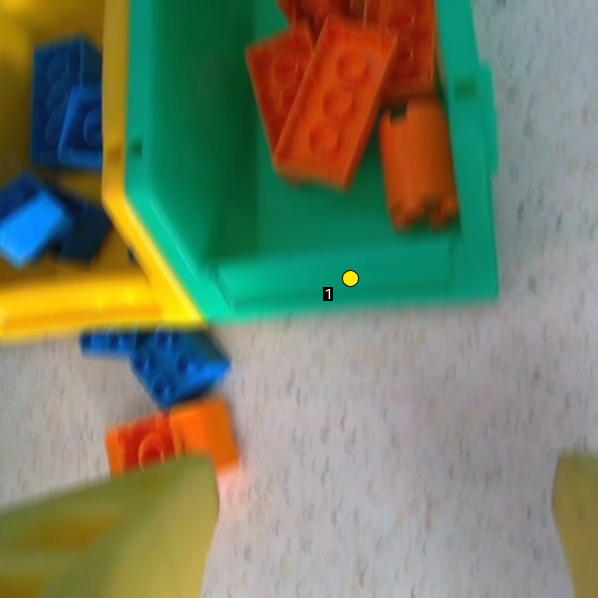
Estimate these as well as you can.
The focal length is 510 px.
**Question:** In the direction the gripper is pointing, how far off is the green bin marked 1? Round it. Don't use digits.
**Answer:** ten centimetres

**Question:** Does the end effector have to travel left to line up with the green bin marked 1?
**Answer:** yep

